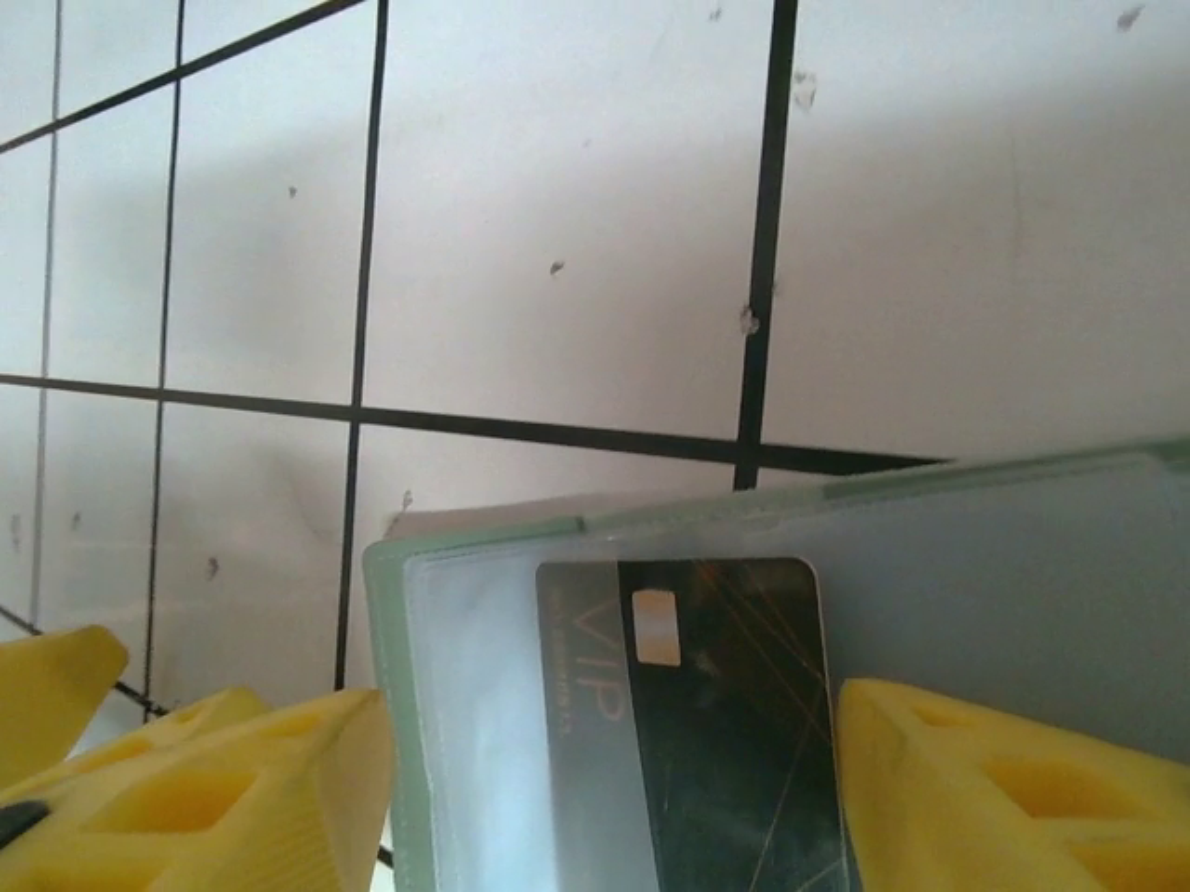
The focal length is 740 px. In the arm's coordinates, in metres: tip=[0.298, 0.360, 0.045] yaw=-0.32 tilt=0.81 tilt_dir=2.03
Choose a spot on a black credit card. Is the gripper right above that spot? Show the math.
Black credit card: at (716, 716)
Going straight down, the gripper lands at: (710, 683)
Gap right in the picture ≈ 0.001 m
Gap up in the picture ≈ -0.005 m
Picture right, in the arm's axes = (cos(yaw), sin(yaw)) = (cos(-0.32), sin(-0.32)) = (0.949, -0.315)
Picture up, in the arm's axes = (-sin(yaw), cos(yaw)) = (0.315, 0.949)
Move = gap right × picture right + gap up × picture up = 0.001 × (0.949, -0.315) + (-0.005) × (0.315, 0.949) = (-0.001, -0.005) m
Target = tip + move = (0.298, 0.360) + (-0.001, -0.005) = (0.297, 0.355) m
Length of the move = √((-0.001)² + (-0.005)²) = 0.005 m
Lined up (within 0.02 m)? 0.005 < 0.02, so yes
